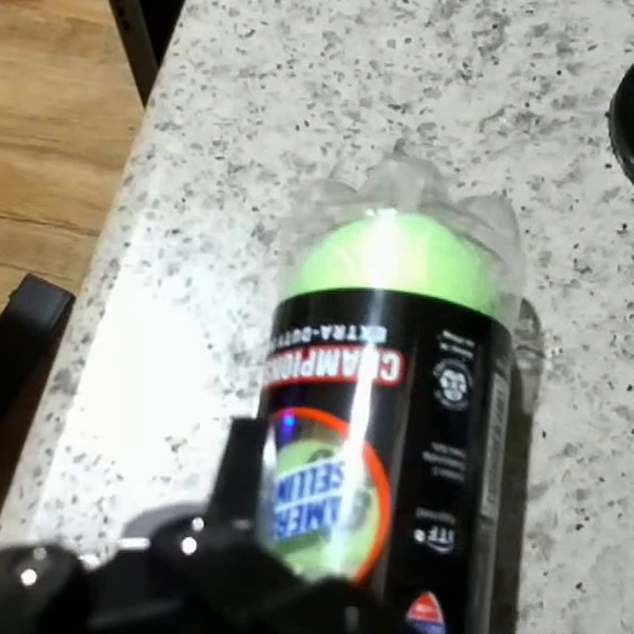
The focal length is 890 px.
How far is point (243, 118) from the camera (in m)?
0.341
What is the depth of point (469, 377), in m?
0.233
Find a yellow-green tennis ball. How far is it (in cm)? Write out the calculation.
Location: (392, 251)
Endpoints: (311, 251), (488, 267)
Size in pixels = √((488 - 311)² + (267 - 251)²) = 178 px
Actual size ≈ 5.0 cm
Depth = focal length · actual size / size in pixels = 890 · 5.0 / 178 = 25.0 cm
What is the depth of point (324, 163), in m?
0.336
